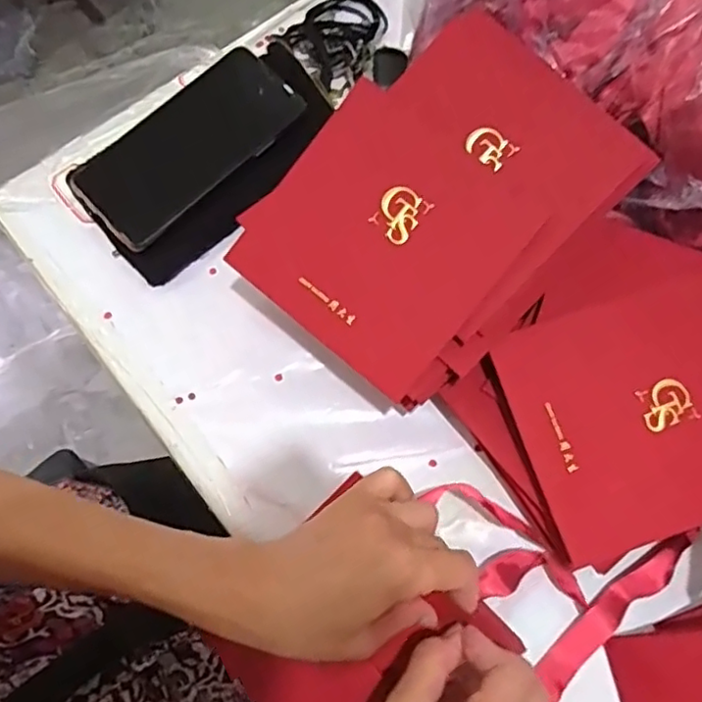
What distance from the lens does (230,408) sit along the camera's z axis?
0.42 m

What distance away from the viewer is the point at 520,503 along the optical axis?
38.7 cm

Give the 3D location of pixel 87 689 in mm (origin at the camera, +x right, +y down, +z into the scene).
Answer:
(-158, 204, 373)

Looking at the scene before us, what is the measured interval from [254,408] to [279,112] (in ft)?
0.70

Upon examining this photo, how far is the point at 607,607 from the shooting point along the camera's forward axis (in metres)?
0.38

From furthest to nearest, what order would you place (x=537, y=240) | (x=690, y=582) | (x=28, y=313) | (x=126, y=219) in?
(x=28, y=313) → (x=126, y=219) → (x=690, y=582) → (x=537, y=240)

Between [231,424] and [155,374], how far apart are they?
0.06m

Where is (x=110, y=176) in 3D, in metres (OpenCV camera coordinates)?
(-0.172, -0.124, 0.443)

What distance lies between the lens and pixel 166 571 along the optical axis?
1.001 feet

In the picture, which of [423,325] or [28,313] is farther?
[28,313]

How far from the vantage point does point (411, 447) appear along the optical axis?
412 mm

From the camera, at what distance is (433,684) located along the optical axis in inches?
12.59

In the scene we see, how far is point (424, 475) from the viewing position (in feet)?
1.34

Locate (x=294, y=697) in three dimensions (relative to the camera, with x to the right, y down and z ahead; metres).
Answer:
(-0.033, 0.203, 0.363)

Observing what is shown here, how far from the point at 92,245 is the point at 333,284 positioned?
203 millimetres

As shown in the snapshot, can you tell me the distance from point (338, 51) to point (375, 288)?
0.771 feet

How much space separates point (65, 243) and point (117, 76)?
15.5 centimetres

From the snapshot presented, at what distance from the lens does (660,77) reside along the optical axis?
14.14 inches

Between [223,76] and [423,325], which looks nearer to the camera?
[423,325]

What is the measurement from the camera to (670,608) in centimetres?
38.5

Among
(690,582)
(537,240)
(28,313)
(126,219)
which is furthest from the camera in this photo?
(28,313)

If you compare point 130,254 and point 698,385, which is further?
point 130,254

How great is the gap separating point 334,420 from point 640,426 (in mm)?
189
